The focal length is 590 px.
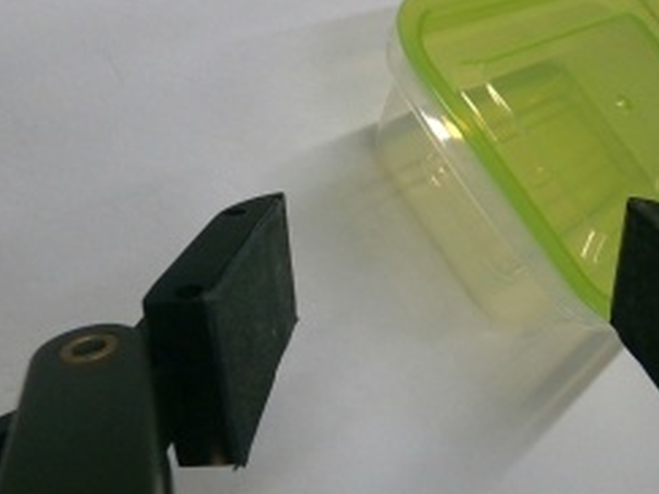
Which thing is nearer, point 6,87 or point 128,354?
point 128,354

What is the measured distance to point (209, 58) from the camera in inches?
7.27

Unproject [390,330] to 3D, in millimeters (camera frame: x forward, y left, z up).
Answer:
(166, -18, -24)

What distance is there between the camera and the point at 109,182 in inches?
6.19

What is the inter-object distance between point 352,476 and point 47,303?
0.081 metres

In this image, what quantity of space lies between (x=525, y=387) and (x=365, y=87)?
0.114 m

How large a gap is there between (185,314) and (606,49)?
0.626 feet

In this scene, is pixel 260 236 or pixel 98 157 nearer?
pixel 260 236

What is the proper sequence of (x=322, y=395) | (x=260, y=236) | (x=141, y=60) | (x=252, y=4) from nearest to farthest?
(x=260, y=236), (x=322, y=395), (x=141, y=60), (x=252, y=4)

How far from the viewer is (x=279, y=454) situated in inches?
5.56

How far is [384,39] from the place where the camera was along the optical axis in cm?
21.8

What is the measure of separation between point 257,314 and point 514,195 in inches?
2.99

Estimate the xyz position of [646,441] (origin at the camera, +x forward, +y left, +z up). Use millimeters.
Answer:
(182, -106, -66)

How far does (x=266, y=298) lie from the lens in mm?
94

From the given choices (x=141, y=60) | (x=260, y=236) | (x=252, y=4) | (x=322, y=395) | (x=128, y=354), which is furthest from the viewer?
(x=252, y=4)

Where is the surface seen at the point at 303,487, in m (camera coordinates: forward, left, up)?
(0.140, 0.006, -0.057)

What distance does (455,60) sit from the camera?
0.536 feet

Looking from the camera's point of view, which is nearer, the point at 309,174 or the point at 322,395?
the point at 322,395

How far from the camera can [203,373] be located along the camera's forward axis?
75 millimetres

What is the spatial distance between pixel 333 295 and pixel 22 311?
7.3 centimetres

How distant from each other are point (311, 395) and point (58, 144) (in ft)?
0.293

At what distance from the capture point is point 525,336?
0.600 ft

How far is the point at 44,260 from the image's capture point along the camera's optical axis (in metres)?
0.144
